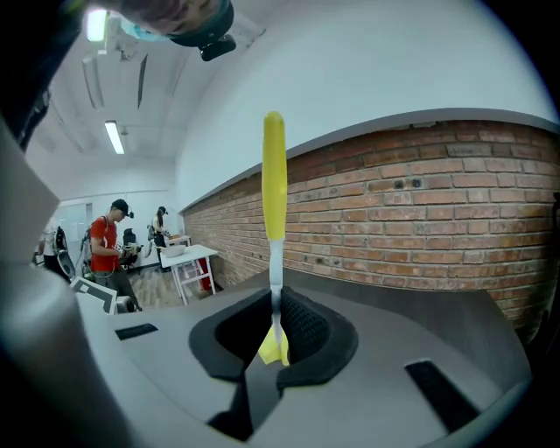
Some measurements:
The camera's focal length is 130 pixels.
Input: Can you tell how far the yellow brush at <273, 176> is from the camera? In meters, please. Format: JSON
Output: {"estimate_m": 0.080}
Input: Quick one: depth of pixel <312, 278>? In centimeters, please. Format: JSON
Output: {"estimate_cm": 66.4}
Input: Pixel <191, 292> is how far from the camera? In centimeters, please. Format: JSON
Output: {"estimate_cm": 162.1}
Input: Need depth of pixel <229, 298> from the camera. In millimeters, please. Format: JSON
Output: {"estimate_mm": 538}
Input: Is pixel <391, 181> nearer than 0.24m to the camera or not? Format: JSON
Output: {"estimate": false}
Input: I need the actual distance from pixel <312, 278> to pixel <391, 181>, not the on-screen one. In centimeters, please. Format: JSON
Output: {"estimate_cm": 59.1}
